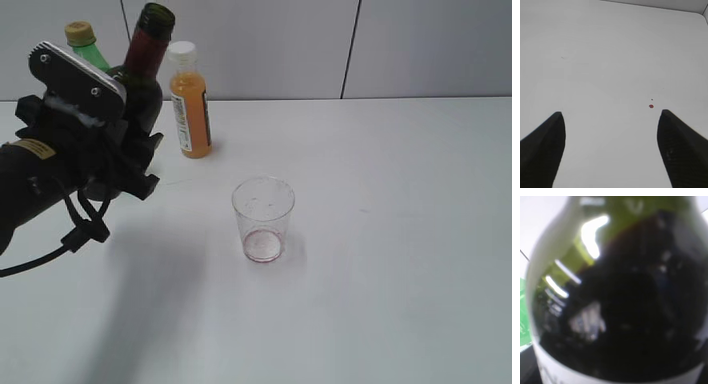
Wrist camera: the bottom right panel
> What's the depth of the surface at (691, 363) in this frame? Tell me briefly.
I'd say 84 millimetres.
> Quick sanity check: the surface at (548, 210) more than 200 millimetres out from the camera? Write 1 for yes and 0 for no.
1
> Between the surface at (528, 360) and the surface at (548, 210), what's the distance? Tell me briefly.
It comes to 314 millimetres.
> How far off is the surface at (528, 360) from whoever took this picture? Tell me briefly.
The camera is 76 millimetres from the surface at (528, 360).
> Tell me how far it is between the surface at (529, 371) and the surface at (691, 363). Tell me briefly.
I get 65 millimetres.
> Of the surface at (529, 371) and the surface at (530, 231), which sits deeper in the scene? Tell me briefly.
Looks like the surface at (530, 231).
> Is the surface at (535, 356) less than 180 millimetres out from the lens? Write 1 for yes and 0 for no.
1
> What's the distance between the surface at (530, 231) and the surface at (535, 356)? Tell me briefly.
That's roughly 312 millimetres.
